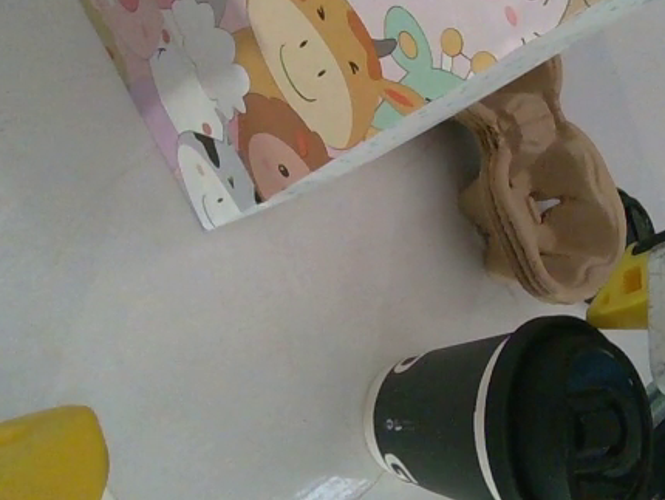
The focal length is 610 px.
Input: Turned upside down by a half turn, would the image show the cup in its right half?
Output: no
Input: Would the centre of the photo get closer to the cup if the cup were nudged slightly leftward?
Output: yes
